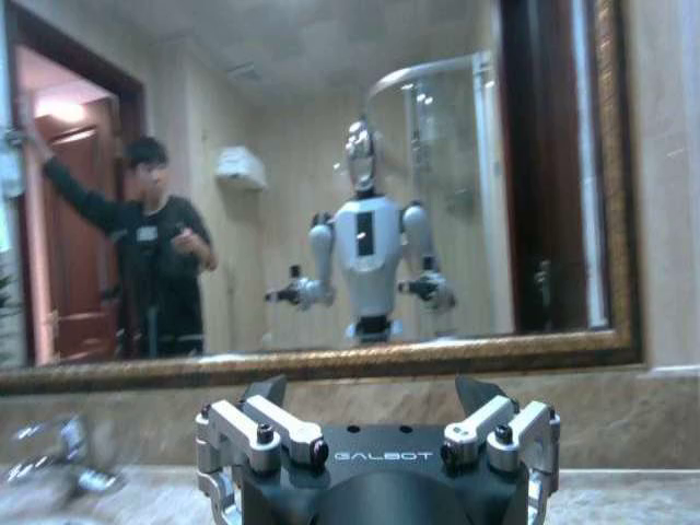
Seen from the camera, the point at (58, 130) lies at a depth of 2324 millimeters.
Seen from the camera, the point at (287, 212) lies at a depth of 3151 millimeters.
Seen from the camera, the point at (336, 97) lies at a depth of 3085 millimeters.
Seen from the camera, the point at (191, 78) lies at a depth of 2385 millimeters.
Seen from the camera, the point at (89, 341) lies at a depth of 2225 millimeters.
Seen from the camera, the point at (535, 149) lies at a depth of 1600 millimeters.
